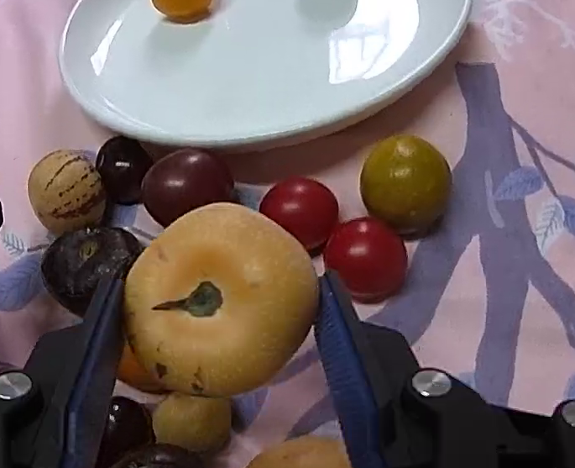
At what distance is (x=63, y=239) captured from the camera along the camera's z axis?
0.717 feet

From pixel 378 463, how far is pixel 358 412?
0.041ft

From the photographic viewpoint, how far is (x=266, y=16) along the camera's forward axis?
308 mm

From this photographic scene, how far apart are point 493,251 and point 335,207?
70 millimetres

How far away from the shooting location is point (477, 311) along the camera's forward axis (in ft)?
0.636

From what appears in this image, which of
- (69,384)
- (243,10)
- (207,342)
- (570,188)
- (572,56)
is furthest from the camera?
(243,10)

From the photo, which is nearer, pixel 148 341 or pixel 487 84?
pixel 148 341

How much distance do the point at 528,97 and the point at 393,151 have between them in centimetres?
10.2

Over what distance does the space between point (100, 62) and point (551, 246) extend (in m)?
0.275

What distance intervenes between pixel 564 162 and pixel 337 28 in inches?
6.07

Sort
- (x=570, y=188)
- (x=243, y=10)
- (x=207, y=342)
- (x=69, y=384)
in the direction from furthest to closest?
(x=243, y=10) → (x=570, y=188) → (x=207, y=342) → (x=69, y=384)

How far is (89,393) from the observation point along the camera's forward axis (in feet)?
0.267

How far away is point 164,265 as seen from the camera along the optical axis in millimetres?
114

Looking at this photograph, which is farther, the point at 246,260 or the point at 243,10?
the point at 243,10

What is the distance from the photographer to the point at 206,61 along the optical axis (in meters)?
0.294

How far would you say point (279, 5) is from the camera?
0.312 m

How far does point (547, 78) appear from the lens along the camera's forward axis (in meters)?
0.248

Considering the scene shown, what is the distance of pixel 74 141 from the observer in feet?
0.930

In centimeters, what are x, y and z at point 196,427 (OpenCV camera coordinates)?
(-2.9, 6.8, 16.9)

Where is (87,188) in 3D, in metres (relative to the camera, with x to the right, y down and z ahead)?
(-0.092, -0.020, 0.226)

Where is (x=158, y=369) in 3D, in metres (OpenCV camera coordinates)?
(-0.028, 0.031, 0.111)

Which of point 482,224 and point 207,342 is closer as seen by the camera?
point 207,342

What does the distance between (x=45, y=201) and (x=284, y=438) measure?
14.8cm
